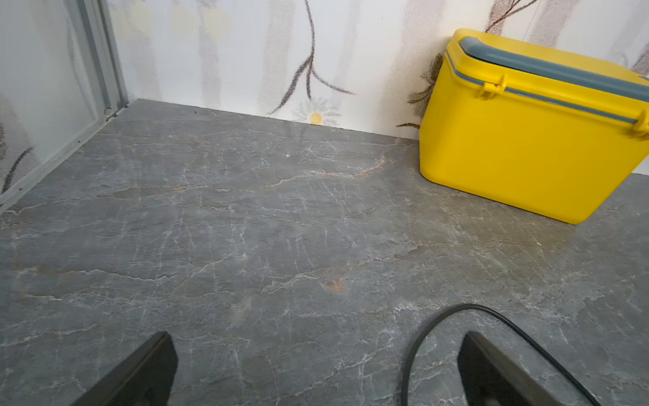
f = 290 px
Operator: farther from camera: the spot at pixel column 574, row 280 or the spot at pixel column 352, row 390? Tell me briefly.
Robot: I think the spot at pixel column 574, row 280.
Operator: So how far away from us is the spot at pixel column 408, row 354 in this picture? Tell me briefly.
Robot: It's 8.4 in away.
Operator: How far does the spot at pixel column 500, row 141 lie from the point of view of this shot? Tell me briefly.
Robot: That's 12.7 in.
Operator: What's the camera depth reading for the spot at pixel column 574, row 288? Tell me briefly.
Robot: Its depth is about 11.4 in.
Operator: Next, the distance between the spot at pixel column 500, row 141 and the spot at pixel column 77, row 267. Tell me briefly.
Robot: Around 15.9 in, point to point.
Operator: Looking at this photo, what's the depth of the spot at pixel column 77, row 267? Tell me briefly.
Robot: It's about 8.3 in away.
